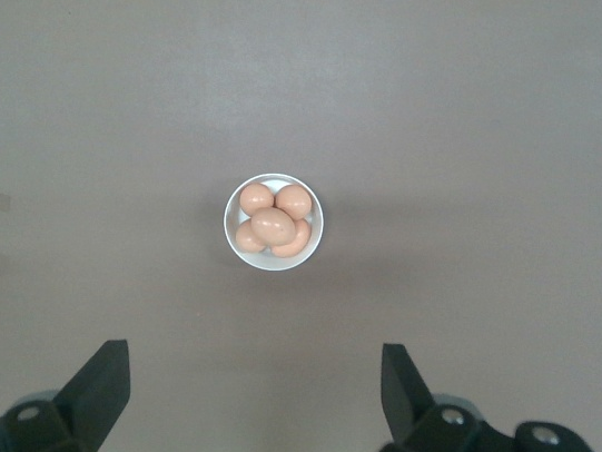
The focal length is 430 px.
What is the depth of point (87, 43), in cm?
53.4
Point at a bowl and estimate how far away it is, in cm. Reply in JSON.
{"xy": [266, 262], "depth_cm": 52.9}
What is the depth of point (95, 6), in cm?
52.6
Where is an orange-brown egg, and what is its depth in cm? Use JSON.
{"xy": [303, 229], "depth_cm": 52.0}
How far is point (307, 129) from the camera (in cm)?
54.5
